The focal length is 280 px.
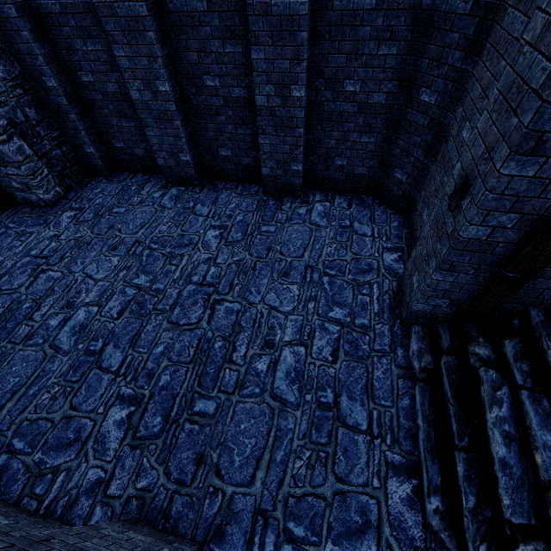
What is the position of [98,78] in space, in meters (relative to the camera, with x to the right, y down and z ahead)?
(-3.94, -4.38, 6.13)

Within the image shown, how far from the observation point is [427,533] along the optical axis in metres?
3.06

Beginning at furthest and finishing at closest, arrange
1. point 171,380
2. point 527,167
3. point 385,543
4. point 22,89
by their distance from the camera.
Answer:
point 22,89
point 171,380
point 385,543
point 527,167

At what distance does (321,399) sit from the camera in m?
3.96

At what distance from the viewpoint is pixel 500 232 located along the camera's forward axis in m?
2.85

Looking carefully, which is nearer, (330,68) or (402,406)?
(402,406)

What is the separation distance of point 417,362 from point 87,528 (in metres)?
4.25

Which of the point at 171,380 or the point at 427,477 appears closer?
the point at 427,477

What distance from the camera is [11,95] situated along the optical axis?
19.2ft

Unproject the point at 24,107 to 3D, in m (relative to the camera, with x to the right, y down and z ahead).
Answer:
(-5.58, -3.74, 6.13)

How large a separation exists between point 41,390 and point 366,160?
7.37 meters

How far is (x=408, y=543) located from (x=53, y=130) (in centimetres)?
1026

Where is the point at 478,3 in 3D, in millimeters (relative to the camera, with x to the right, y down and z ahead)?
(2720, -3643, 3695)

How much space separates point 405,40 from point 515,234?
12.7 feet

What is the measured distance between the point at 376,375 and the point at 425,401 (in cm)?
69

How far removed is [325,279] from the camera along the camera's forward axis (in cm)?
530

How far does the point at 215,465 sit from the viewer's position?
139 inches

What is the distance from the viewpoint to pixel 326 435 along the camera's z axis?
3686mm

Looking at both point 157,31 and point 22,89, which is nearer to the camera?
point 157,31

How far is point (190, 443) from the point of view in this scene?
369 centimetres

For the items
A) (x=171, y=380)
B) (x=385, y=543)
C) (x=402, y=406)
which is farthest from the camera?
(x=171, y=380)

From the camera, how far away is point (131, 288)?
17.5 ft

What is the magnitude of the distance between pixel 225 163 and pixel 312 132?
2378 mm
